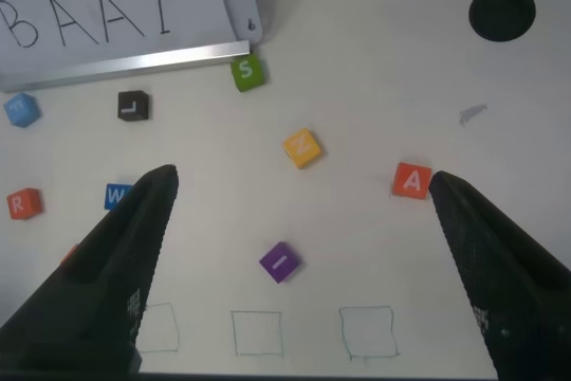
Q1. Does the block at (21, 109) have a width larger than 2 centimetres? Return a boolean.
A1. True

